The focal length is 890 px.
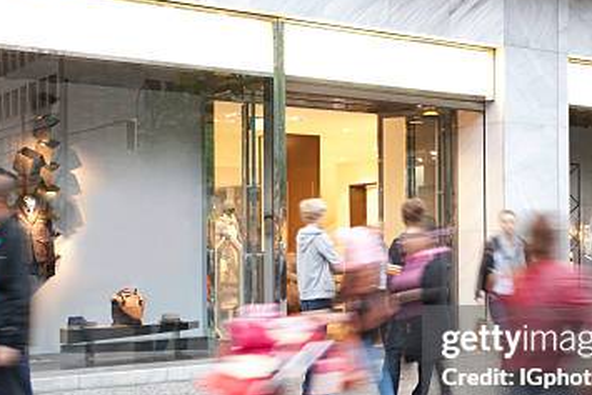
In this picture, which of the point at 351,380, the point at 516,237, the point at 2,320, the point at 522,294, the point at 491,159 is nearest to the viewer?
the point at 522,294

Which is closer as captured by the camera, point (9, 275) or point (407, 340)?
point (9, 275)

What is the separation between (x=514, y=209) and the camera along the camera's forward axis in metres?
11.8

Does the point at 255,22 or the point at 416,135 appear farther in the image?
the point at 416,135

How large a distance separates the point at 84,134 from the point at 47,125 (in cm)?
42

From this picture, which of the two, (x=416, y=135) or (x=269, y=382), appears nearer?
(x=269, y=382)

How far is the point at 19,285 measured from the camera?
5640 millimetres

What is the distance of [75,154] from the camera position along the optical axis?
10589mm

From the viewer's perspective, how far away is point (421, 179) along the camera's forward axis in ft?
41.7

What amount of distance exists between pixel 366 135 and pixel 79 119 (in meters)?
4.21

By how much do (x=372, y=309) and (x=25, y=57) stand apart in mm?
4602

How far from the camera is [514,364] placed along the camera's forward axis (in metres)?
3.98

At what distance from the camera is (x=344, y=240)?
6.82 meters

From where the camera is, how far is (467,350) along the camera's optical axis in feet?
25.9

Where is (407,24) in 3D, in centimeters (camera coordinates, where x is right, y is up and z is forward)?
(136, 211, 1097)

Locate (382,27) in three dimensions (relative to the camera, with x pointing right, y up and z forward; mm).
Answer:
(1039, 2029, 10769)

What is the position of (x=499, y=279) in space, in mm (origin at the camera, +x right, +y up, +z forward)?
(2012, -807, 8752)

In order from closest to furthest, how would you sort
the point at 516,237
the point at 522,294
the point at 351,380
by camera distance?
the point at 522,294 → the point at 351,380 → the point at 516,237

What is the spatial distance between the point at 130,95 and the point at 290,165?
2.64 meters

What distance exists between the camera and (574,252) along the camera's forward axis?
1363cm

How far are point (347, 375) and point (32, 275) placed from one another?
15.5ft

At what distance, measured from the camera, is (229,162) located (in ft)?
35.3

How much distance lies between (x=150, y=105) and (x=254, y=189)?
5.08 feet
